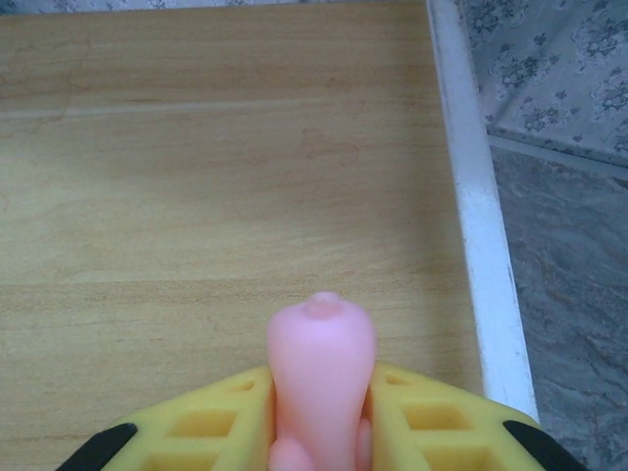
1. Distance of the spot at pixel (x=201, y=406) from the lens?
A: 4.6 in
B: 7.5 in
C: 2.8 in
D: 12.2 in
C
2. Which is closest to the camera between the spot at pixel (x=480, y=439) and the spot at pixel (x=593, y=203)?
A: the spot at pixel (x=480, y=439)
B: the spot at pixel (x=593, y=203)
A
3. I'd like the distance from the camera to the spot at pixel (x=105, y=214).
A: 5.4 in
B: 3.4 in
A
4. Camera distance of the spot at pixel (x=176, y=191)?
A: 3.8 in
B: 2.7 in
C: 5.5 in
C
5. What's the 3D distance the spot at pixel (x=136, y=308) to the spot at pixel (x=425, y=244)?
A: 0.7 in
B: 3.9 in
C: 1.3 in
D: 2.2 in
B
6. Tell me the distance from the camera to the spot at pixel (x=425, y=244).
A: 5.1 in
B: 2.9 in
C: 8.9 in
A
